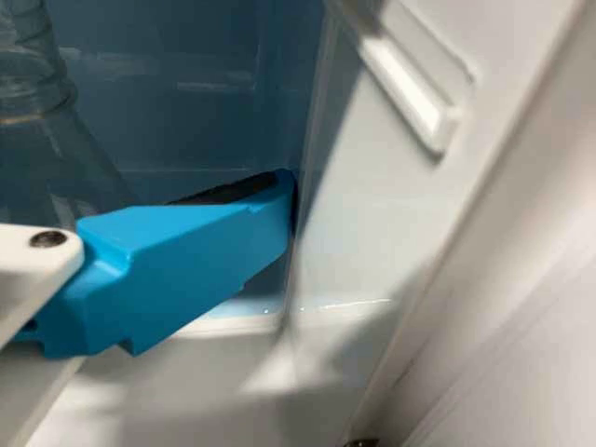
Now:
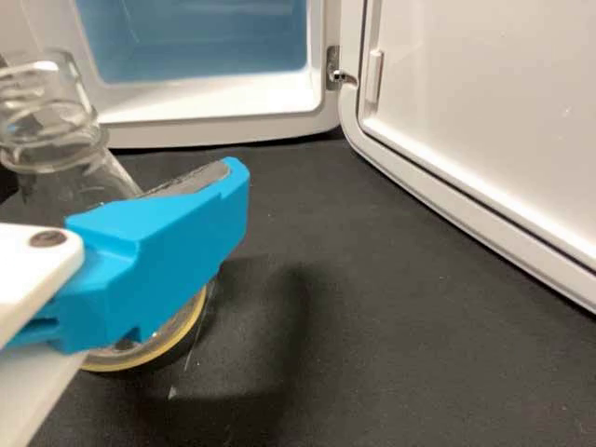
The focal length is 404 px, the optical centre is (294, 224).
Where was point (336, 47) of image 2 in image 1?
out of view
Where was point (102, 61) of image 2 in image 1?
out of view
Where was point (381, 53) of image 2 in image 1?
out of view
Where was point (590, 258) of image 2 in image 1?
out of view
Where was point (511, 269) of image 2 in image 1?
out of view
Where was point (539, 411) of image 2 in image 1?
out of view
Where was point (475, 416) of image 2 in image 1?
out of view
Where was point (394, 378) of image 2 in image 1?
out of view
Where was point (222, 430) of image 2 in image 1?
out of view
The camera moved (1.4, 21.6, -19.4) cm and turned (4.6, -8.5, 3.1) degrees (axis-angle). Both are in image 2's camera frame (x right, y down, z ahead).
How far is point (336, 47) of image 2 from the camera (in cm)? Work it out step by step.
Match in image 1: out of view, so can't triangulate
Estimated depth ~ 31.2 cm
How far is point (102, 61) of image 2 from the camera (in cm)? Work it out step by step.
Match in image 1: out of view, so can't triangulate
Estimated depth ~ 40.0 cm
